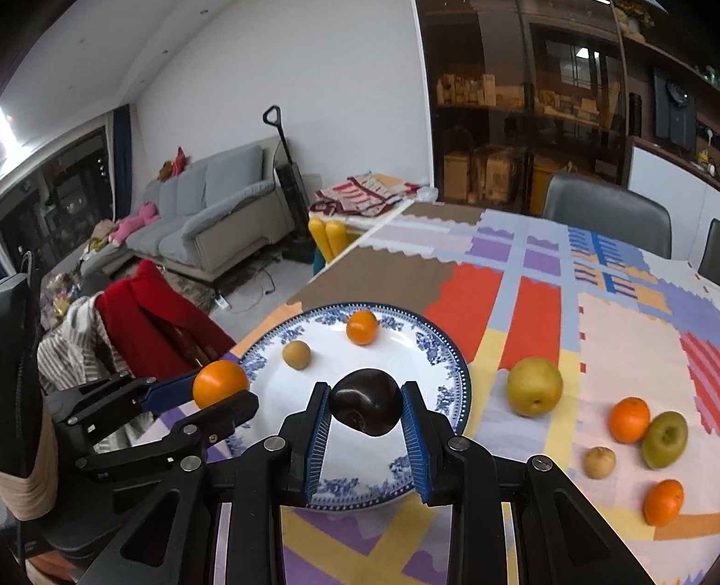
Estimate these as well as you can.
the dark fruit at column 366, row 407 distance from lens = 4.0 inches
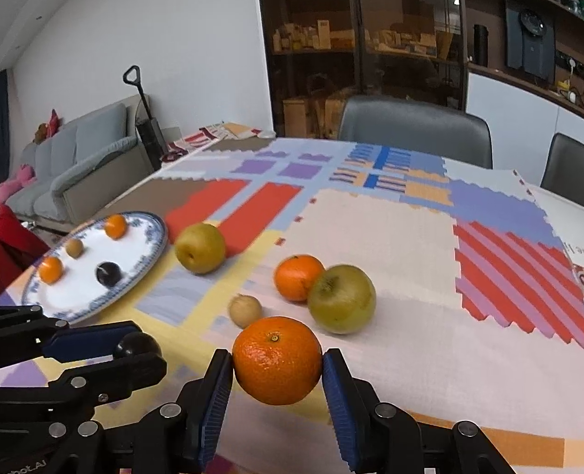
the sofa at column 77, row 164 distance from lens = 57.1 inches
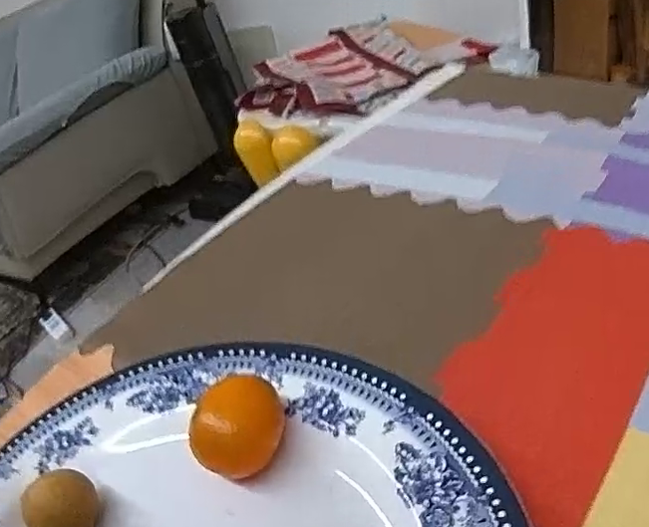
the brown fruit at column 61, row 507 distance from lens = 7.0 inches
